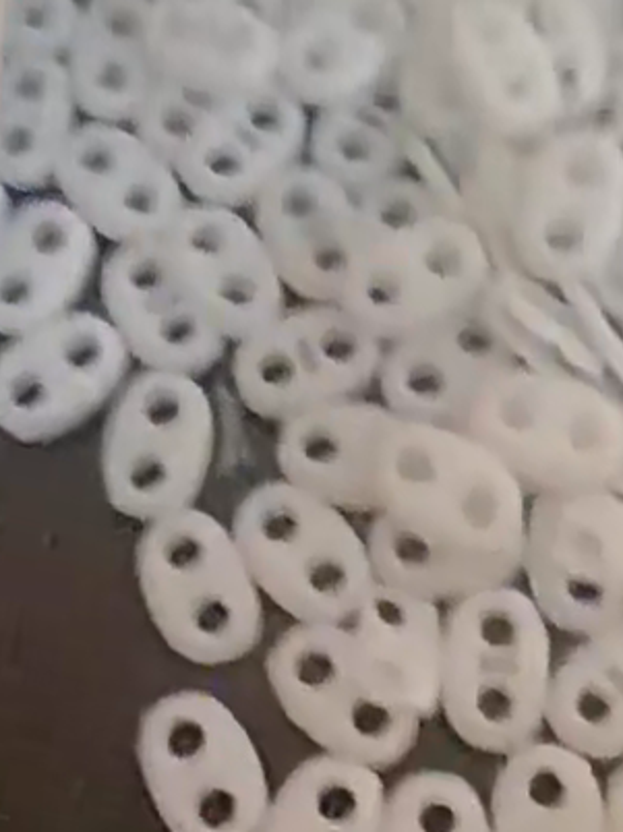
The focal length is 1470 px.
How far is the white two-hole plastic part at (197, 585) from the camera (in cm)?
21.1
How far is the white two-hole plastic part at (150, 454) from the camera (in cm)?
21.8
